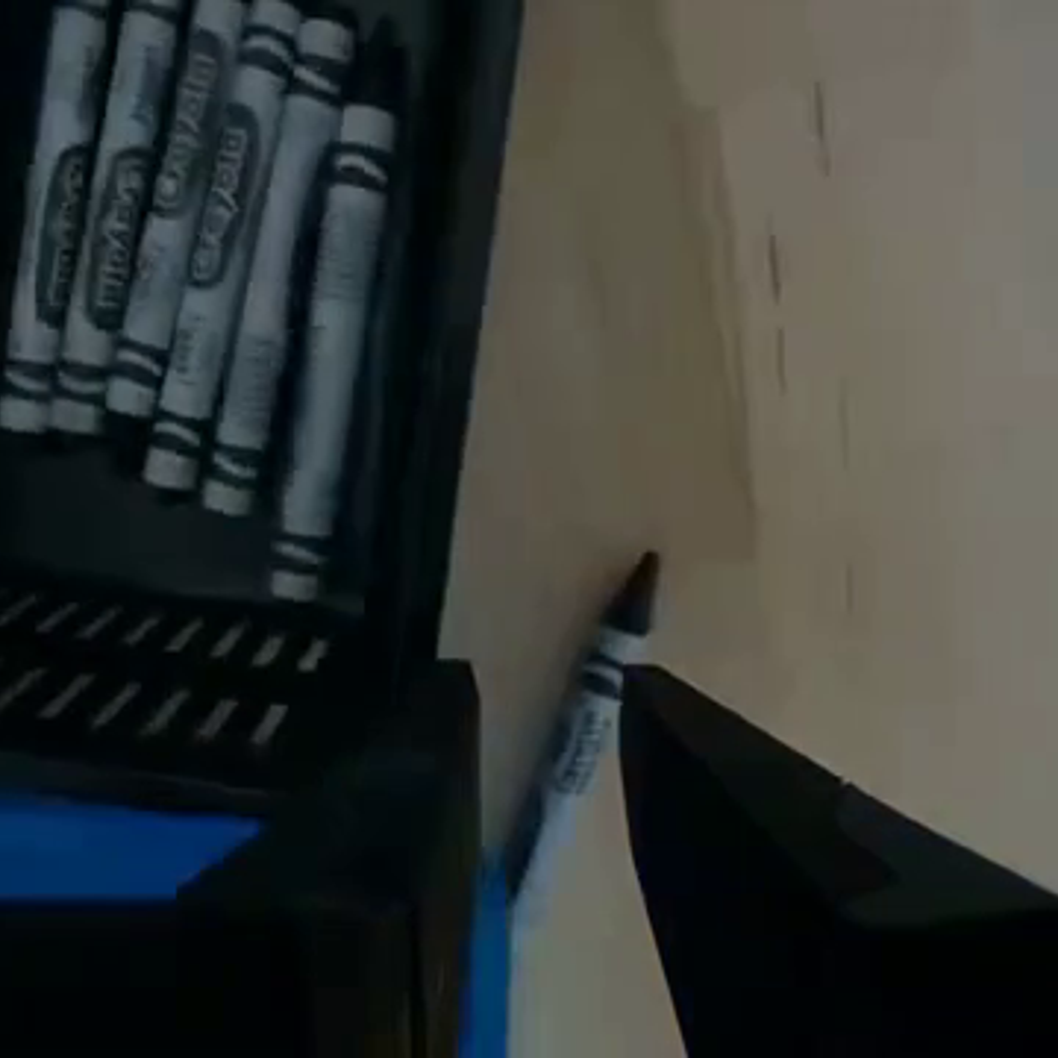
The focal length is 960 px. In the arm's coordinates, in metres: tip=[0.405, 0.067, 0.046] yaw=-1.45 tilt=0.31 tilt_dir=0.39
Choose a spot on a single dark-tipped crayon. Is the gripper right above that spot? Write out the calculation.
Single dark-tipped crayon: pixel (583, 730)
Spot straight below the gripper: (551, 626)
Gap right in the image ≈ 0.005 m
Gap up in the image ≈ -0.017 m
Image right, in the arm's axes = (cos(yaw), sin(yaw)) = (cos(-1.45), sin(-1.45)) = (0.121, -0.993)
Image up, in the arm's axes = (-sin(yaw), cos(yaw)) = (0.993, 0.121)
Move = gap right × image right + gap up × image up = 0.005 × (0.121, -0.993) + (-0.017) × (0.993, 0.121) = (-0.016, -0.007) m
Target = tip + move = (0.405, 0.067) + (-0.016, -0.007) = (0.389, 0.060) m
Length of the move = √((-0.016)² + (-0.007)²) = 0.017 m
Lined up (within 0.02 m)? 0.017 < 0.02, so yes
